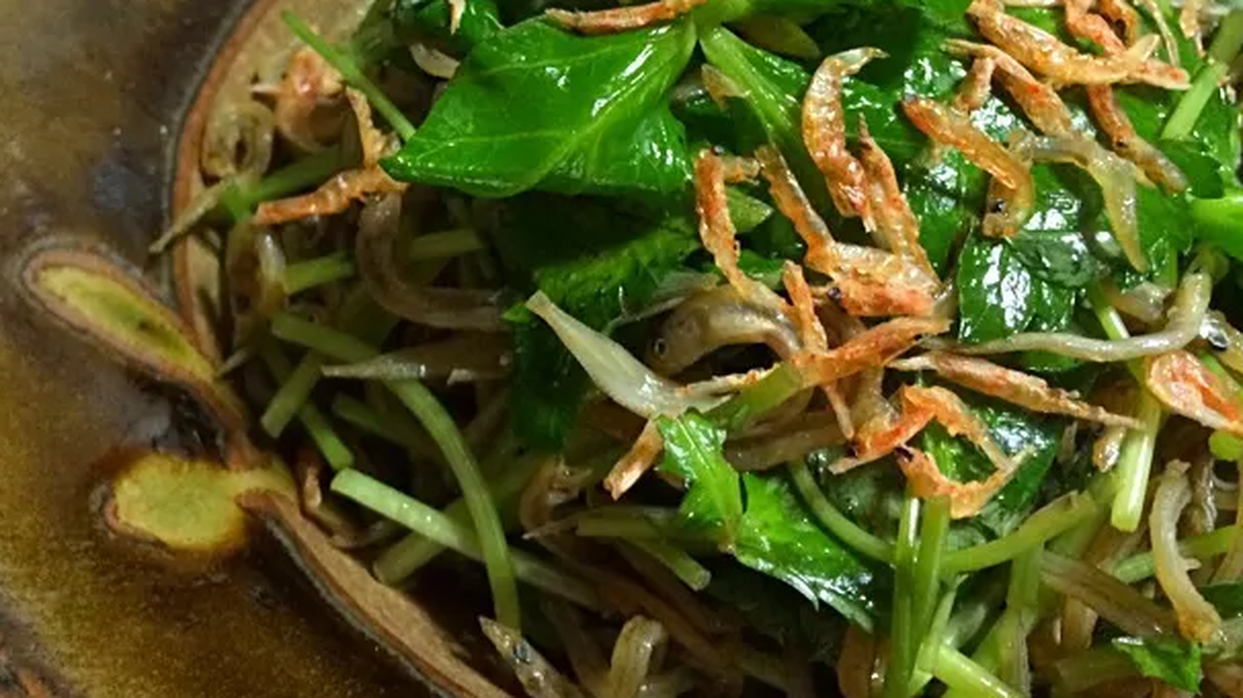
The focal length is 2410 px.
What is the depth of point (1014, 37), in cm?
26.1
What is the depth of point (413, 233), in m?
0.272
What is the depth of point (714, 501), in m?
0.244
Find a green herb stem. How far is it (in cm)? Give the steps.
Location: (444, 444)
Edge pixels: (288, 313), (522, 621)
Size in the image = sqrt((522 - 288)^2 + (621 - 313)^2) = 387 px
Actual size ≈ 4.3 cm
Distance from the camera = focal length * actual size / size in the image = 2410 * 4.3 / 387 = 26.8 cm
